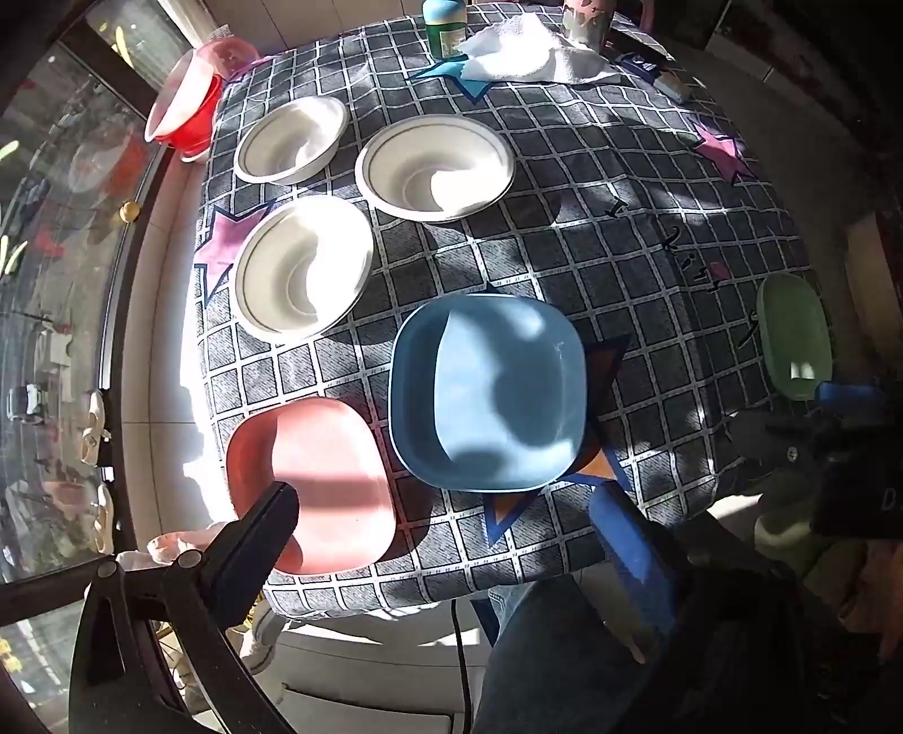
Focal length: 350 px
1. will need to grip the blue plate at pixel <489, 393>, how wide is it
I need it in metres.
about 0.130 meters
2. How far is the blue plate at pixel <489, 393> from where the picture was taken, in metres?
about 0.236 meters
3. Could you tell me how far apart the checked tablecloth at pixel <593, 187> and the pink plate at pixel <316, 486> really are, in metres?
about 0.333 meters
